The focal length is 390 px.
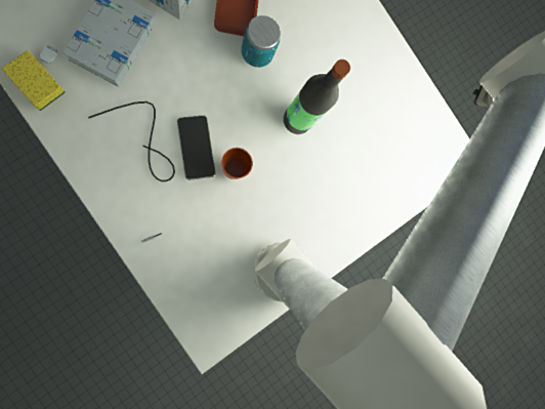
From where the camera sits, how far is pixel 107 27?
2.895 feet

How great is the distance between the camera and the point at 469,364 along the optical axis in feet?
5.51

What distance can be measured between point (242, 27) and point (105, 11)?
1.059ft

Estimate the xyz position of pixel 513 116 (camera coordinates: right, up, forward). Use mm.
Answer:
(301, 110, 503)

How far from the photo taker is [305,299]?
0.51m

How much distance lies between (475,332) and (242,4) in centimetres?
159.1

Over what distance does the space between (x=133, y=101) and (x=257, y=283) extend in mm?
519

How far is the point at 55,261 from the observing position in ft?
4.56

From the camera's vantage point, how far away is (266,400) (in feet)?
4.90

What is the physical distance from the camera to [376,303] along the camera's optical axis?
1.042 ft

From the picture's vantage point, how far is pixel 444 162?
41.79 inches

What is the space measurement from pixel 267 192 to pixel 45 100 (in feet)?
1.79

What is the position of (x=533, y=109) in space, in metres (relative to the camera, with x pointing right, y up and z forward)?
(0.330, 0.120, 0.512)

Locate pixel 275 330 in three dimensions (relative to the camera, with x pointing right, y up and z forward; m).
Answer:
(0.009, -0.502, 1.527)

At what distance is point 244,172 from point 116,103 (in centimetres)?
34.3

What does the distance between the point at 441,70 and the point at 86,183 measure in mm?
1589

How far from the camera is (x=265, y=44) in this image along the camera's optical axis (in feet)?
2.91

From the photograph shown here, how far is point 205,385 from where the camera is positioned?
4.769 feet
